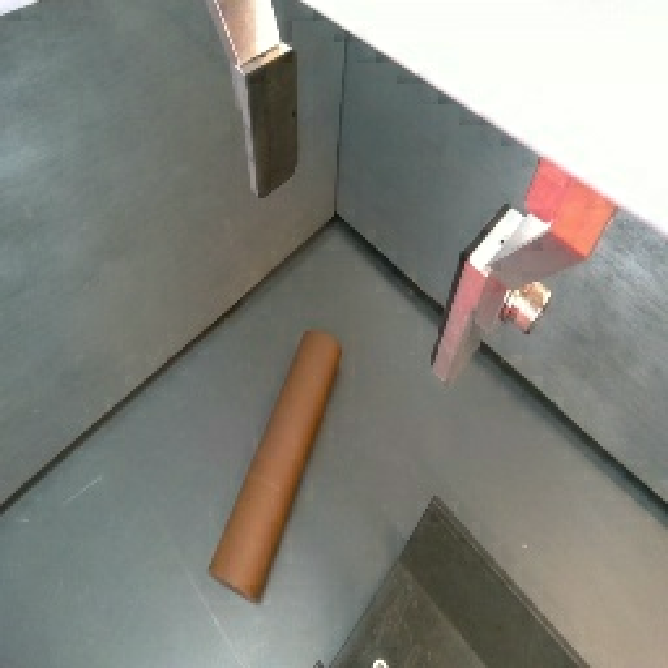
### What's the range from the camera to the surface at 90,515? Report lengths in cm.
28.1 cm

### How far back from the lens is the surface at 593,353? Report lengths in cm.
29.7 cm

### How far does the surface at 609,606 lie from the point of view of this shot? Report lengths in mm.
254 mm

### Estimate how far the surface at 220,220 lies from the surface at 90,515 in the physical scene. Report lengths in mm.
195 mm

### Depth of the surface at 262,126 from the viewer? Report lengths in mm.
128 mm

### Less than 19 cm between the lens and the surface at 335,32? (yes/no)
No

